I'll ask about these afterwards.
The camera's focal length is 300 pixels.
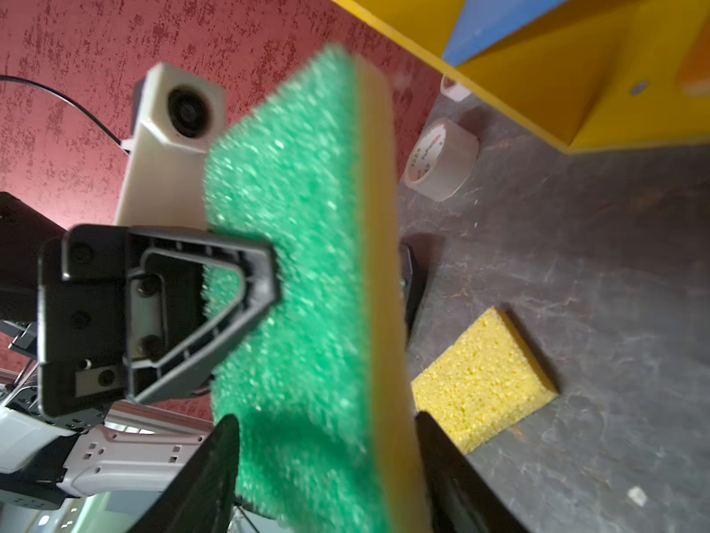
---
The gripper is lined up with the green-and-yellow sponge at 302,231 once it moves 0.4cm left and 5.8cm up.
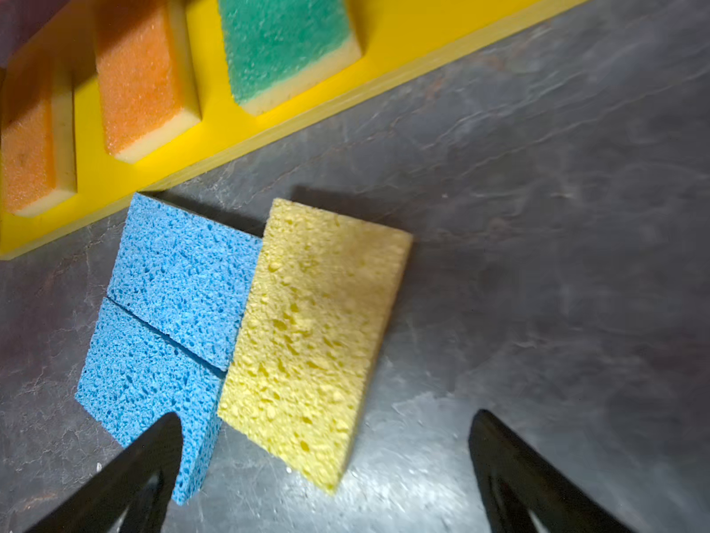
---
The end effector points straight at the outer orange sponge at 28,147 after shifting 23.6cm left and 5.3cm up.
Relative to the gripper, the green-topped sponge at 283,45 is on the left.
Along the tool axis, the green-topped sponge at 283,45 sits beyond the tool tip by 11.6cm.
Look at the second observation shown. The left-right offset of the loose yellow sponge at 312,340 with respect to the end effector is 0.3cm left.
